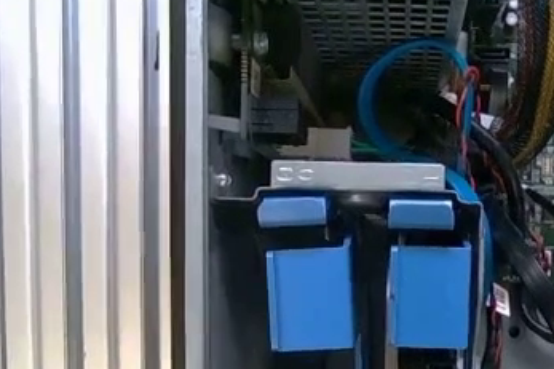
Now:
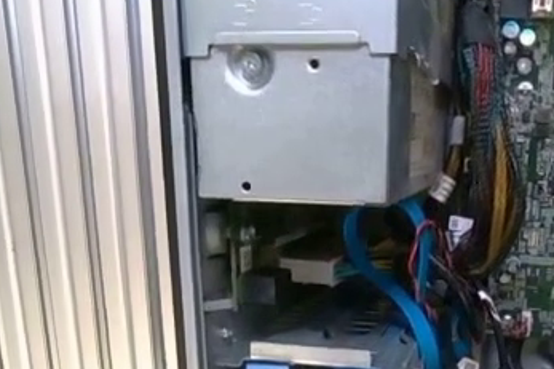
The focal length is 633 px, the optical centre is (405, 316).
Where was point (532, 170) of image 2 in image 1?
hidden
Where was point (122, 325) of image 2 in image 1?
[28, 306]
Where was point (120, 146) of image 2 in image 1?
[43, 81]
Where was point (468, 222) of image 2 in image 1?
[492, 119]
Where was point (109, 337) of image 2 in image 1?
[8, 325]
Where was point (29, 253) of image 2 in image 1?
out of view
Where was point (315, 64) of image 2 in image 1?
out of view
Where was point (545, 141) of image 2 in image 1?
out of view
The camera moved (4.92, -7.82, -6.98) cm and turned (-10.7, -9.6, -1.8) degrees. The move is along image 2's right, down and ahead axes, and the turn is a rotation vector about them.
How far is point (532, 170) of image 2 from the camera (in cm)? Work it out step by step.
In image 1: hidden, so can't triangulate
Depth by eye ≈ 32.0 cm
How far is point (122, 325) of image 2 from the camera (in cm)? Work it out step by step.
In image 1: (28, 306)
Lens distortion: small
Without the rotation = (28, 306) rotated by (10.7, 9.6, 1.8) degrees = (156, 182)
Shift in y = 182 - 325 = -143 px
Pixels from centre = 182 - 316 = -134 px
Depth = (focal length × move down - pixels from centre × move ahead) / shift = (633 × (-7.82) - (-134) × (-6.98)) / (-143) = (-4950.06 - 935.32) / (-143) = -5885.38 / (-143) = 41.2 cm
